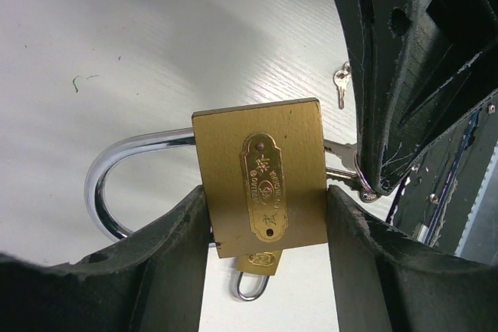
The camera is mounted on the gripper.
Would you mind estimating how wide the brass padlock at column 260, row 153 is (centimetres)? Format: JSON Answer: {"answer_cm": 5.0}
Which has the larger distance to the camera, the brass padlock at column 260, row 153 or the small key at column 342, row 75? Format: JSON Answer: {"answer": "small key"}
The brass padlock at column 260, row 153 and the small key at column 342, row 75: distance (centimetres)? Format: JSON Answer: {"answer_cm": 19.6}
